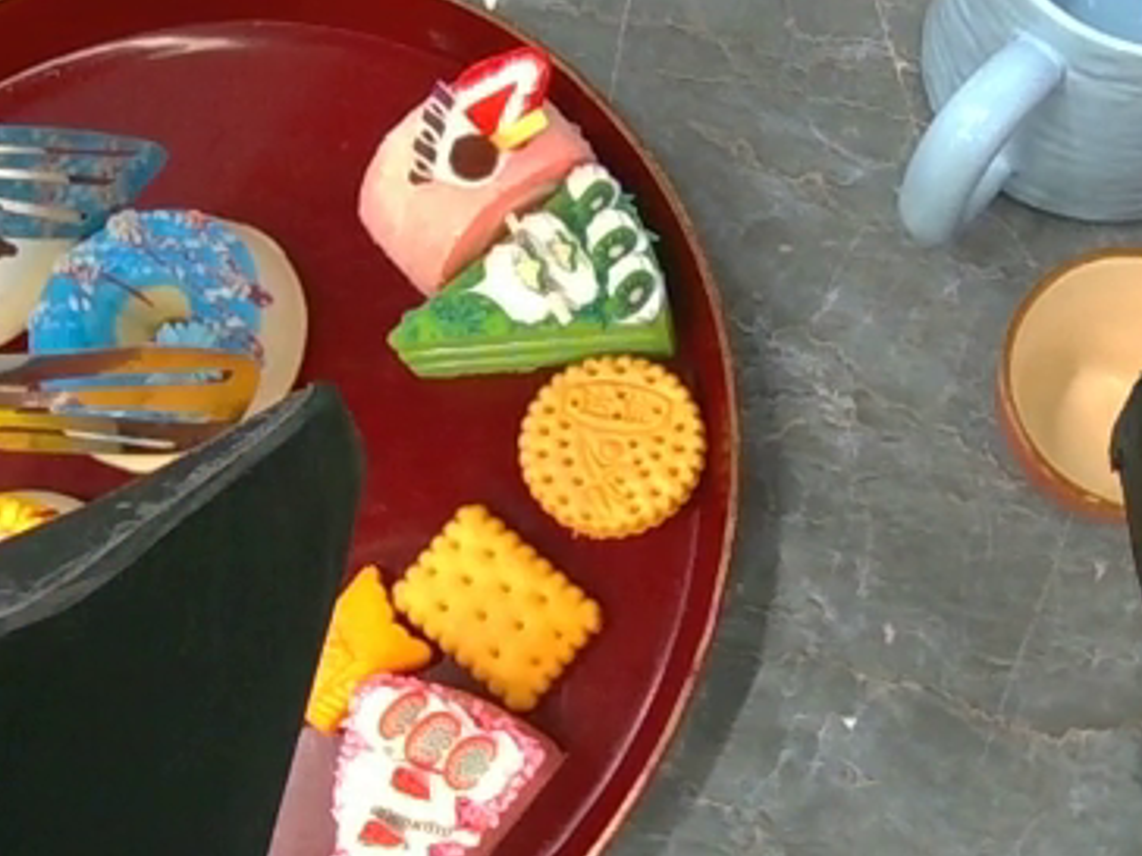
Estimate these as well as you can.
If a hand at the photo's centre retreats from the blue donut, does it go right or left? -> right
Moving sideways, through which edge could the blue donut leave the frame after the shorter trip: right or left? -> left
